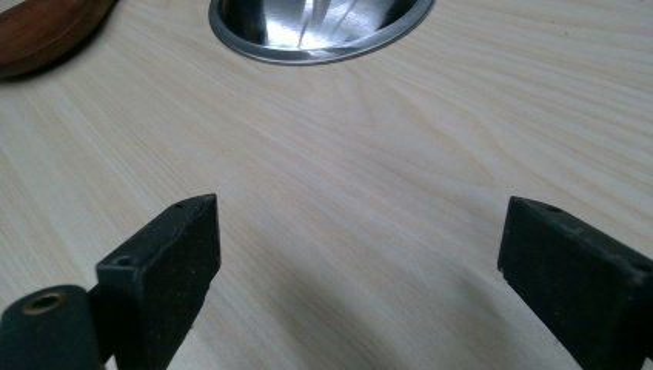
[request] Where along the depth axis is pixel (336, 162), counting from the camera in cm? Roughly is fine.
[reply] 15 centimeters
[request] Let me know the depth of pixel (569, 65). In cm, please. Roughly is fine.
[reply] 16 centimeters
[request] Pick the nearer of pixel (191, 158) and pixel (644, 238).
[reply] pixel (644, 238)
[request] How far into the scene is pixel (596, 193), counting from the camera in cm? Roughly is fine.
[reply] 12 centimeters
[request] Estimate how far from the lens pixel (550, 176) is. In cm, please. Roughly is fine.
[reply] 13 centimeters
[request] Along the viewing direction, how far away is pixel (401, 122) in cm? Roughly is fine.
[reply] 15 centimeters
